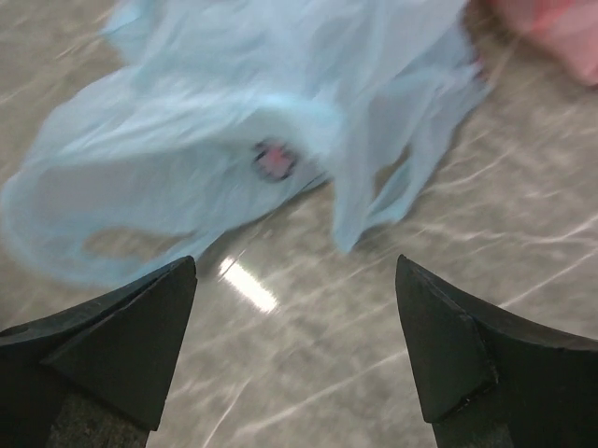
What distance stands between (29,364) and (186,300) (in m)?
0.078

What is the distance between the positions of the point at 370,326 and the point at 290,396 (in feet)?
0.297

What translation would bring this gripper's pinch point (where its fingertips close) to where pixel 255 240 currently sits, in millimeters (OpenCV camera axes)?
(-39, -2, 175)

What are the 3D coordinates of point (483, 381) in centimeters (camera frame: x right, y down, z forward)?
(3.7, 3.3, 7.5)

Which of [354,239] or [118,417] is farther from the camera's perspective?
[354,239]

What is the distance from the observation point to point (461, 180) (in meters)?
0.296

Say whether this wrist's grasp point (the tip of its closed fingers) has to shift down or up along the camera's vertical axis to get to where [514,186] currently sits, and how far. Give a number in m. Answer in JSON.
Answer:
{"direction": "up", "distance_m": 0.047}

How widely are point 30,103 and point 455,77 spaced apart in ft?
1.384

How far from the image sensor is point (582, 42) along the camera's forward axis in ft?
0.777

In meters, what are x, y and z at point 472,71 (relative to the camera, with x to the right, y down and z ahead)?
(0.135, -0.123, 0.296)

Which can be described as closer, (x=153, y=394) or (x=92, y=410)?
(x=92, y=410)

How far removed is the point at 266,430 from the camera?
30.9 centimetres

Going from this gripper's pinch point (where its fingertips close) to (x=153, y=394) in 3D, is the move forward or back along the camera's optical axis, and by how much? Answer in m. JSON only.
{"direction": "back", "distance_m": 0.037}

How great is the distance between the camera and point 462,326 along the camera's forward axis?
0.085 metres

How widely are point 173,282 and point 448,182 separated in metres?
0.241

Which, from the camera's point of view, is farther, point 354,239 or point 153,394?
point 354,239

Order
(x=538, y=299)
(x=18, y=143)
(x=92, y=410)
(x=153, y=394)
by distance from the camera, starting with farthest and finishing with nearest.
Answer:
(x=18, y=143) > (x=538, y=299) > (x=153, y=394) > (x=92, y=410)

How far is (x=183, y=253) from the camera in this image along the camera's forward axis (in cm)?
33.2

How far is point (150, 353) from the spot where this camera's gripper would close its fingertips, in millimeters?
61

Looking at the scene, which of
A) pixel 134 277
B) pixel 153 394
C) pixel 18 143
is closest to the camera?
pixel 153 394

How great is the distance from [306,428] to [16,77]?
46.1cm

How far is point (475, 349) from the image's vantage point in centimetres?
7.9

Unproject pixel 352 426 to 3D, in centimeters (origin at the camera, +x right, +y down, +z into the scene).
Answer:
(3.8, 16.6, 29.6)

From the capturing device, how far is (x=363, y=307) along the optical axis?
30.2 cm

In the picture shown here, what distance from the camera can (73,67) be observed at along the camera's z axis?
378mm

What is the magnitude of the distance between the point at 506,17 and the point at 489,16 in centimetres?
2.6

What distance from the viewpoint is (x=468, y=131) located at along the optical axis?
11.72 inches
